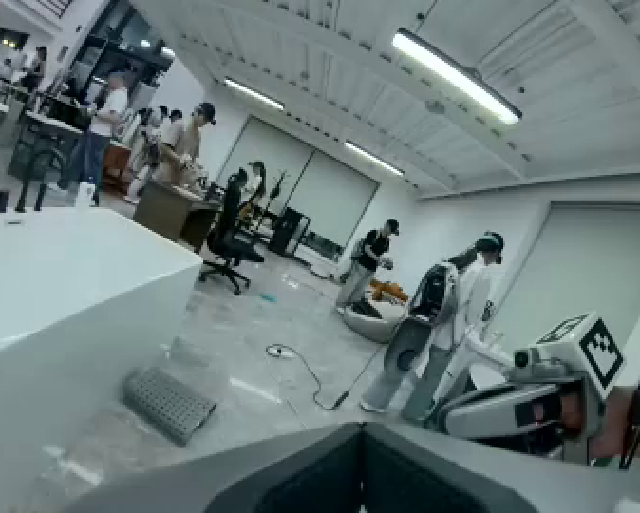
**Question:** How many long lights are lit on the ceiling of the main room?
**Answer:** There are three long ceiling lights.

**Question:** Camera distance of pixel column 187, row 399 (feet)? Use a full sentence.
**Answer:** The estimated depth of pixel column 187, row 399 from the camera is 4.0 feet.

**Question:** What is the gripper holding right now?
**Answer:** Nothing, it looks empty.

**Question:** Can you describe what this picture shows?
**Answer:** It shows a tilted view of a bright room with a shiny floor, where several people, some wearing caps and backpacks, stand at work areas near desks, an office chair and a large white surface.

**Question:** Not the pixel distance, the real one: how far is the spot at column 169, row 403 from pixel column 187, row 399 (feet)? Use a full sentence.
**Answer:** The spot at column 169, row 403 and pixel column 187, row 399 are 0.3 feet apart.

